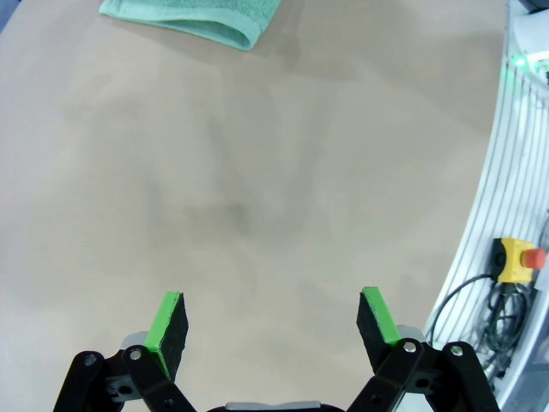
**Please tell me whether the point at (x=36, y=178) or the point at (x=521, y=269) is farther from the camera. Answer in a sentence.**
Depth comparison of the point at (x=36, y=178) and the point at (x=521, y=269): the farther is the point at (x=521, y=269).

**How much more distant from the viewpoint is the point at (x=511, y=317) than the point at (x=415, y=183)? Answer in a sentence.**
The point at (x=511, y=317) is farther from the camera than the point at (x=415, y=183) by 20.6 cm.

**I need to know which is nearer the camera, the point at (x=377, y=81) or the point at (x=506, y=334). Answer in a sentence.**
Weighing the point at (x=377, y=81) against the point at (x=506, y=334) for camera distance, the nearer is the point at (x=377, y=81).

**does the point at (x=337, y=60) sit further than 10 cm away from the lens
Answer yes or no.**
yes

